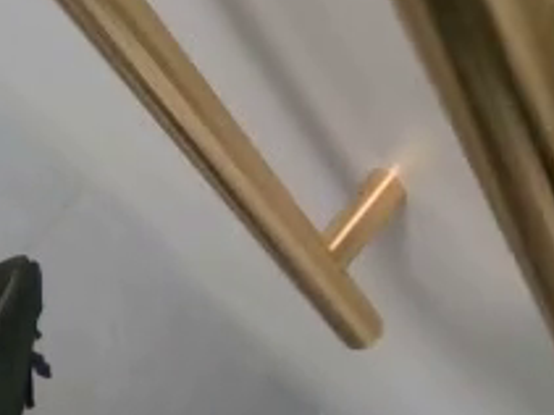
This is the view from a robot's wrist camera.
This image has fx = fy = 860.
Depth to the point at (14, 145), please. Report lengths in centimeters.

53

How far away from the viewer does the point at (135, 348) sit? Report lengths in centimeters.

63

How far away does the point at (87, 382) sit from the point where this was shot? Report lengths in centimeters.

62

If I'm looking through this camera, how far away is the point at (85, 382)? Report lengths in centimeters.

62

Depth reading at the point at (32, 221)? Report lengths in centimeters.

55

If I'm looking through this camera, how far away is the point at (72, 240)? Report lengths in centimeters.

57

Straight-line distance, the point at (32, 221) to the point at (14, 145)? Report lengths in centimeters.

5

